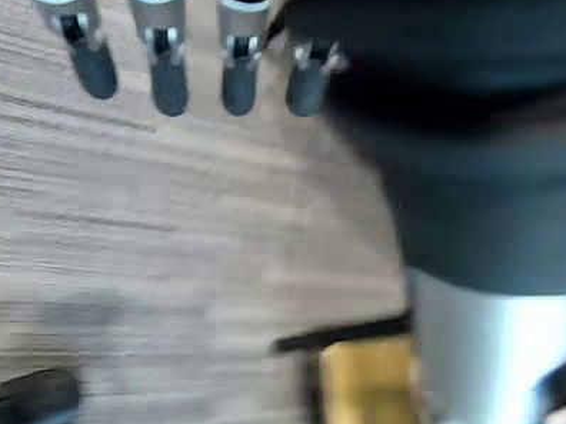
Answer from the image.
* **farther target (point <533, 416>, point <213, 256>):** Point <213, 256>.
* **farther target (point <470, 172>, point <187, 387>):** Point <187, 387>.
* **farther target (point <368, 46>, point <207, 137>):** Point <207, 137>.
* **point <505, 13> distance from viewpoint:** 7.1 centimetres.
* **line length point <368, 46> to point <187, 387>:** 62.3 centimetres.
